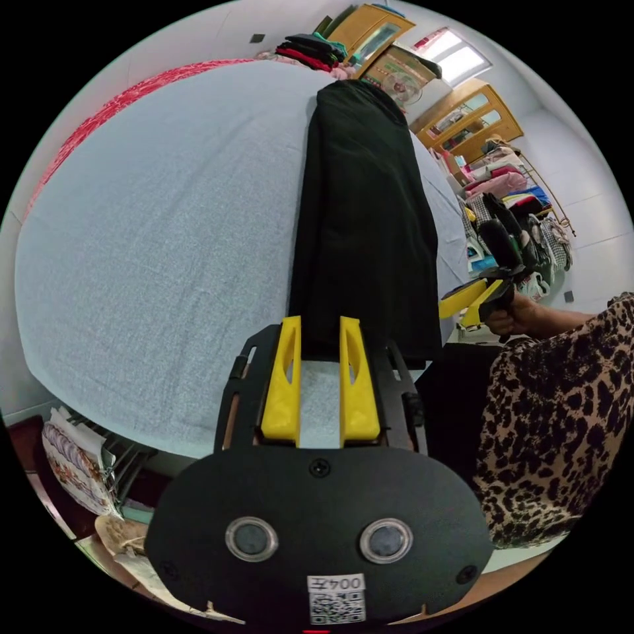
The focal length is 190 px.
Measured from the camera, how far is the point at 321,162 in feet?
0.796

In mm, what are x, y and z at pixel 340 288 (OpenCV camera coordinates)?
(27, -41, 220)

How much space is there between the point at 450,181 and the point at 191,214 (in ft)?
8.714

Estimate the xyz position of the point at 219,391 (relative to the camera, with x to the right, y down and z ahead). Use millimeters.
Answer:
(-98, 69, 163)

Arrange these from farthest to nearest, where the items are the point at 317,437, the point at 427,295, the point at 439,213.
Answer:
the point at 439,213 > the point at 427,295 > the point at 317,437

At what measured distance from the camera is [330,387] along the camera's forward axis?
0.214m

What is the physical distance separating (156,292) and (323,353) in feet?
0.622

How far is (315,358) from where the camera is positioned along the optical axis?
199 mm

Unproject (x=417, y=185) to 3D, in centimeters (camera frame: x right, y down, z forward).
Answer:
(23.0, -32.0, 32.8)

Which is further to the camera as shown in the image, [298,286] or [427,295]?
[427,295]

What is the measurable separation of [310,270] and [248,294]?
76mm

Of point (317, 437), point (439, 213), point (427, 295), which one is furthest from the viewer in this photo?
point (439, 213)

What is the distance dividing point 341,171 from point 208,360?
1.117ft

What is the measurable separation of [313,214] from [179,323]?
206 millimetres

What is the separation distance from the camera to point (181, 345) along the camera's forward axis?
15.1 centimetres

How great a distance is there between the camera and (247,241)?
0.190 m

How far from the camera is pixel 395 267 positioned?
0.867 feet

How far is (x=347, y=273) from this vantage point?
0.740ft

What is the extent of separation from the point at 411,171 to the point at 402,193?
0.136m

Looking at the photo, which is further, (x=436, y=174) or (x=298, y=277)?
(x=436, y=174)

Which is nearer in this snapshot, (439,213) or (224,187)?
(224,187)

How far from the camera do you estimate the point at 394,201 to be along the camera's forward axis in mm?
282

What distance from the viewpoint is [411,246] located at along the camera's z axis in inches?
11.12
